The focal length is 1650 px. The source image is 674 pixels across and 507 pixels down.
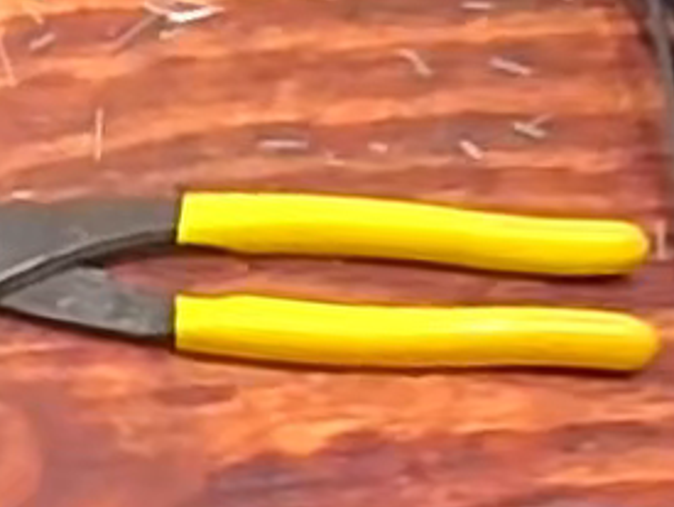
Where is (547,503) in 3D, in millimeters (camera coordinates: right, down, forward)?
(45, 54, 362)

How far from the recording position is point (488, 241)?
1.284 feet

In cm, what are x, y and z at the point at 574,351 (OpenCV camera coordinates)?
(5.3, 2.2, 37.5)

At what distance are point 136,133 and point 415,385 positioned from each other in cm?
9.5

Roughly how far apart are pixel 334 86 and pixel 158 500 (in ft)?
0.41

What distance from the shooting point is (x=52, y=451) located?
35.3cm

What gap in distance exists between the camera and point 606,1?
446mm

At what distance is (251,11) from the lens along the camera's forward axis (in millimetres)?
433

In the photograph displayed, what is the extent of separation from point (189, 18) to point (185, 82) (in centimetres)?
2.3

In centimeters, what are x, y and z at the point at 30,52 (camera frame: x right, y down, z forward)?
(-7.8, -5.1, 41.6)

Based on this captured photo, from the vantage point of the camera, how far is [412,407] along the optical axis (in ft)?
1.22

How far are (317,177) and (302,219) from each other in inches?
0.83

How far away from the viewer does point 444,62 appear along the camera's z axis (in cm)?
42.9

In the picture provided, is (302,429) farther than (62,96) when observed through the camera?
No

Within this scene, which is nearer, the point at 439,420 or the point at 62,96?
the point at 439,420

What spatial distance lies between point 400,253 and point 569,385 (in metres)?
0.05

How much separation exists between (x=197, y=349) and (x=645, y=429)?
0.10 m

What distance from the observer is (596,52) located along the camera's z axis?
0.44 metres

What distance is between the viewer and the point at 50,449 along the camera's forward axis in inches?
13.89

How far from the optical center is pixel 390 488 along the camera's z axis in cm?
35.8
